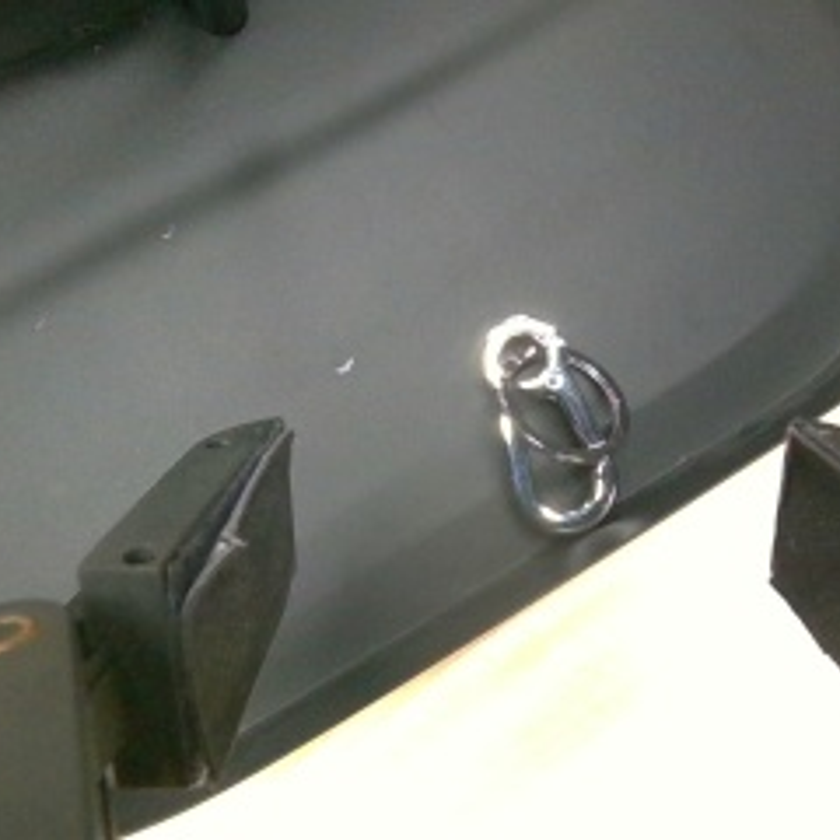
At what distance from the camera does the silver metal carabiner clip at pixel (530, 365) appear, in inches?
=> Looks like 6.8 in.
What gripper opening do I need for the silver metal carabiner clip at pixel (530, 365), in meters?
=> Probably around 0.029 m.
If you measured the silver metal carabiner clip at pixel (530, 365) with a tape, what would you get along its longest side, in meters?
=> Roughly 0.048 m.
